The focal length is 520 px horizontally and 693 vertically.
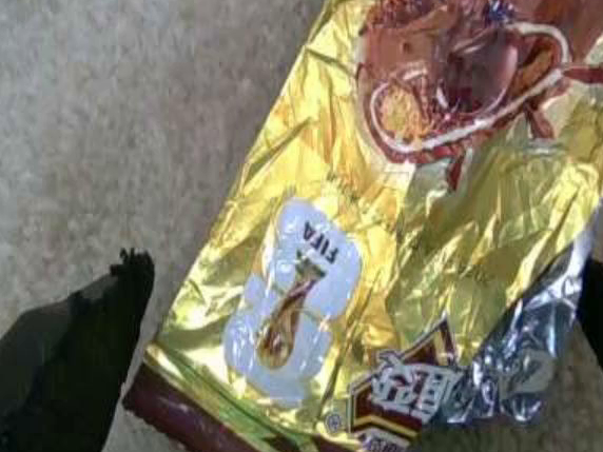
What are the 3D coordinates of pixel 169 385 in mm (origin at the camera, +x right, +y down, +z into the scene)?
(-27, 25, 105)

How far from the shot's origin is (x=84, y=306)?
0.318 feet

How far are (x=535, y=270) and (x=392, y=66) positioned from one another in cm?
4.5

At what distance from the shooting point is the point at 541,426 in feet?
0.374

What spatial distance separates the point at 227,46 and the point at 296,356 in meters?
0.065

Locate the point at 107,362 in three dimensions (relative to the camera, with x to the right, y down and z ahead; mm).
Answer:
(-38, 21, 102)

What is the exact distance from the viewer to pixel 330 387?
0.339ft

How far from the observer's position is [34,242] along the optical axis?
0.437 ft

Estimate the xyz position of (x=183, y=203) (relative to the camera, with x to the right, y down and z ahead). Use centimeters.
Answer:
(-2.9, -0.4, 13.0)

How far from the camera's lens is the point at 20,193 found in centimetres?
13.6

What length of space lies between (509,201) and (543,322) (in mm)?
20

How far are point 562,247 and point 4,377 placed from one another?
0.339ft

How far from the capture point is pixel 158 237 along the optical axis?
130 mm

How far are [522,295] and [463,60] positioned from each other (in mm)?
42

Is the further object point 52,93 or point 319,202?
point 52,93

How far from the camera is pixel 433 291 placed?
105 millimetres

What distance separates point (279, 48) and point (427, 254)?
56 mm

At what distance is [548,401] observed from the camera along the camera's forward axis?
0.376 ft

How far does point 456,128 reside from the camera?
0.371 feet

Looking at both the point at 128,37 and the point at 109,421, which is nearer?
the point at 109,421

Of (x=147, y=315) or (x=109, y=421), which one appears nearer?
(x=109, y=421)
